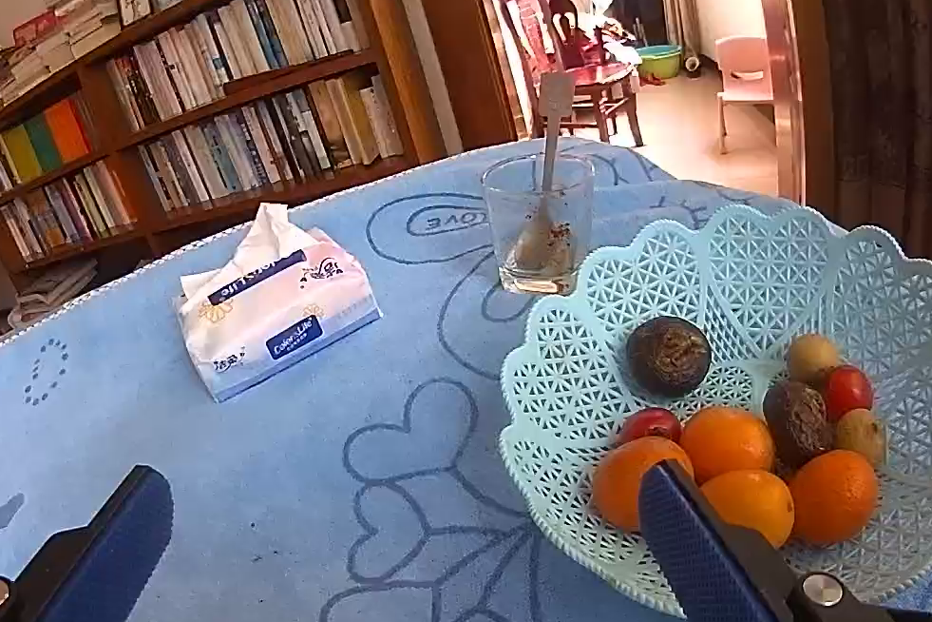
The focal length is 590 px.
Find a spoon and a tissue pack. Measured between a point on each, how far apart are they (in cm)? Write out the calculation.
Spoon: at (539, 235), depth ≈ 34.5 cm
Tissue pack: at (274, 320), depth ≈ 36.2 cm
Offset in the image plane ≈ 17.1 cm
Depth offset = 36.2 − 34.5 = 1.7 cm
Distance = √(offset in the image plane² + depth offset²) = √(17.1² + 1.7²) = 17.2 cm
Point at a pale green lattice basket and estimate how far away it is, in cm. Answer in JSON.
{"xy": [885, 281], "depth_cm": 20.6}
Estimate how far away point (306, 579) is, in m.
0.24
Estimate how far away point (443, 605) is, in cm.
21.0
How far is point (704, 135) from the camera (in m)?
2.62
